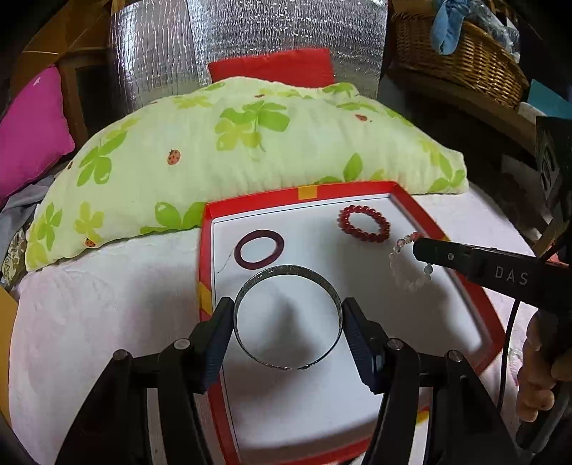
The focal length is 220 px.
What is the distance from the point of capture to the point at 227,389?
0.137 metres

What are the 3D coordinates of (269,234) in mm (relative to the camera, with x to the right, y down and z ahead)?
(-18, -13, 242)

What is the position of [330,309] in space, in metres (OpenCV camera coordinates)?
(0.039, 0.056, 0.185)

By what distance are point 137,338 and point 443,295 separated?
31.5 centimetres

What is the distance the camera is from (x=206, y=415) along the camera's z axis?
4.86 inches

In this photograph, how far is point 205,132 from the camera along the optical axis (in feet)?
0.753

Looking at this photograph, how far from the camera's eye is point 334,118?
0.259 metres

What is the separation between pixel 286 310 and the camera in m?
0.185

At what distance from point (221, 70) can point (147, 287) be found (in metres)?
0.703

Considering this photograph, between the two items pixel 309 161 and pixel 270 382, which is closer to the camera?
pixel 270 382

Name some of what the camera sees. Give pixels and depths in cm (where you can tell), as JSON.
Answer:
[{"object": "green-leaf pillow", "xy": [250, 143], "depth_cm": 23.8}, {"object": "dark maroon ring", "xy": [259, 248]}, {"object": "red-rimmed tray", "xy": [204, 258], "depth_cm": 20.0}, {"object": "red cushion", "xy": [271, 68], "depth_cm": 53.4}, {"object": "red bead bracelet", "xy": [364, 222]}, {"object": "magenta cushion", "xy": [28, 135]}]

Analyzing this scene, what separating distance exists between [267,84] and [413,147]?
0.340 metres

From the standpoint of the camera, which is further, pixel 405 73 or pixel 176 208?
pixel 405 73

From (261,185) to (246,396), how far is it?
21.8 cm

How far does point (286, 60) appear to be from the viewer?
52.7 centimetres

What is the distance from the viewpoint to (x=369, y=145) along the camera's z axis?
261 mm

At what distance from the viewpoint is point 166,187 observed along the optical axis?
221 mm

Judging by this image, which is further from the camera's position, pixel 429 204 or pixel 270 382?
pixel 429 204
